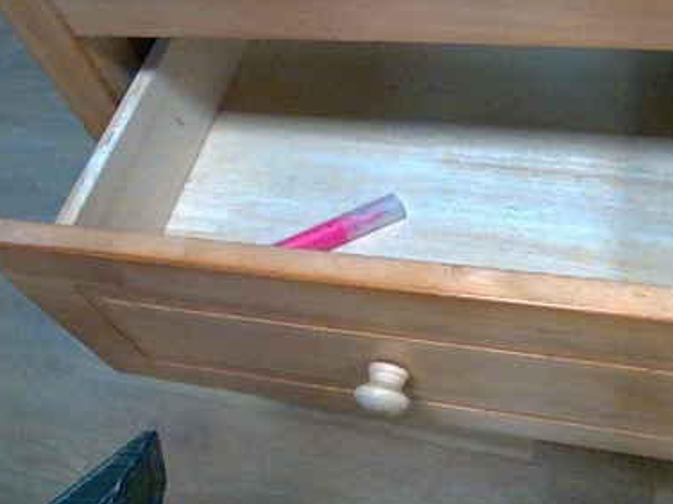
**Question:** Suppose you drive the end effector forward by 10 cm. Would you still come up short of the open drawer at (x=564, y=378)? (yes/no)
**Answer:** Yes

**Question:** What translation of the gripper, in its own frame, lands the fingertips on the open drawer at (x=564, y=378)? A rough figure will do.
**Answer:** 6 cm right, 10 cm down, 15 cm forward

